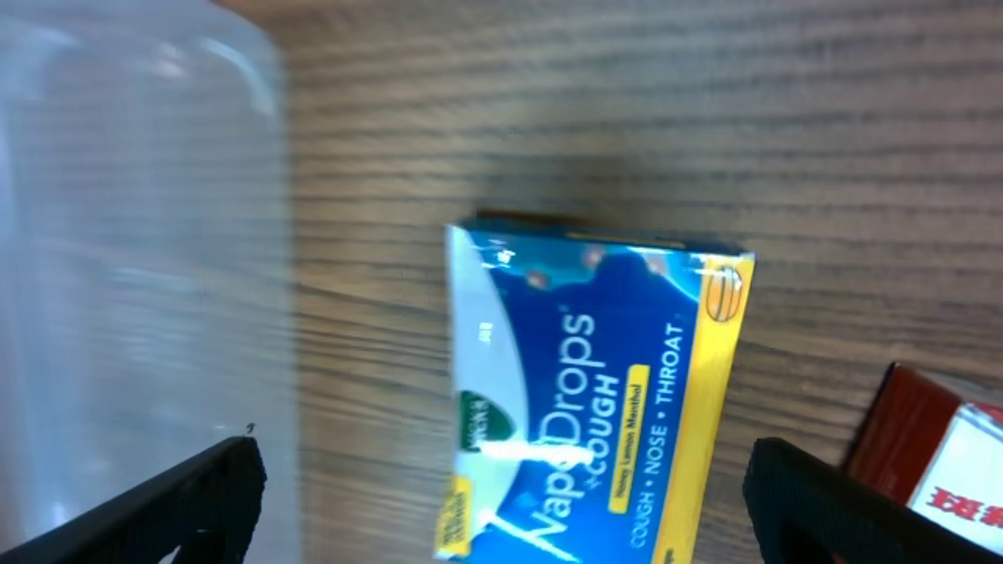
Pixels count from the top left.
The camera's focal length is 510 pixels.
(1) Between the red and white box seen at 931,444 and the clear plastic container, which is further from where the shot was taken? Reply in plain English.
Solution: That would be the clear plastic container.
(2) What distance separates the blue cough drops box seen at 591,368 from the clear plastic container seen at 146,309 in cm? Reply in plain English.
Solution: Straight line: 17.6 centimetres.
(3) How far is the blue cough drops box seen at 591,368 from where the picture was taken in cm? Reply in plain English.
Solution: About 12.4 centimetres.
